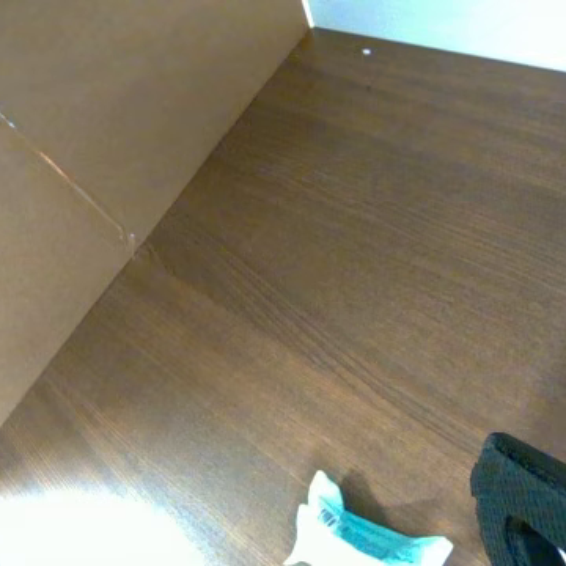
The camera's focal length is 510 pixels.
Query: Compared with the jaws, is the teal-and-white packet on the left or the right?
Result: Right
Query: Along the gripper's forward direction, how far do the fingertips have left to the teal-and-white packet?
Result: Roughly 20.8 cm
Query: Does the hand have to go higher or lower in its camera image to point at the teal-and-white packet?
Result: Down
